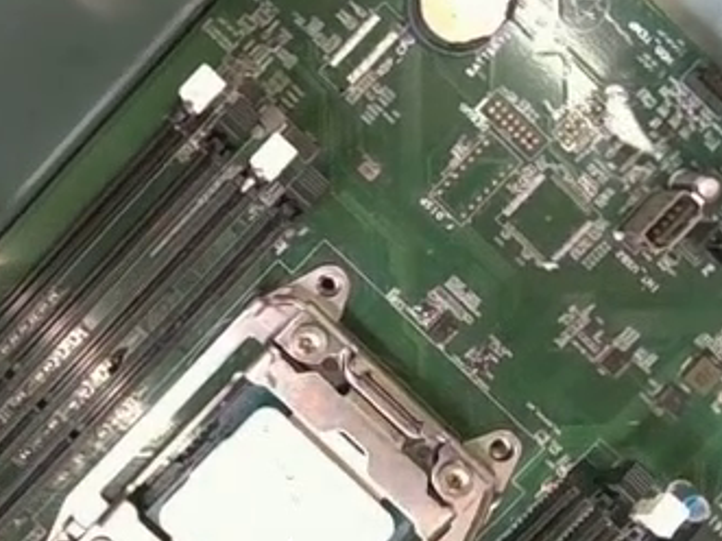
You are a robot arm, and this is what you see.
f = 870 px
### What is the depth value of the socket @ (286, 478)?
Around 7.8 inches

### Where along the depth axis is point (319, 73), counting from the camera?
Around 7.8 inches

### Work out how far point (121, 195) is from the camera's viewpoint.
Around 7.6 inches

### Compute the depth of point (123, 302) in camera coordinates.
Around 7.8 inches

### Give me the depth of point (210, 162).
Around 7.6 inches

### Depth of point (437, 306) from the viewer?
Around 8.1 inches

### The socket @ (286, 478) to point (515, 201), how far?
Around 3.3 inches

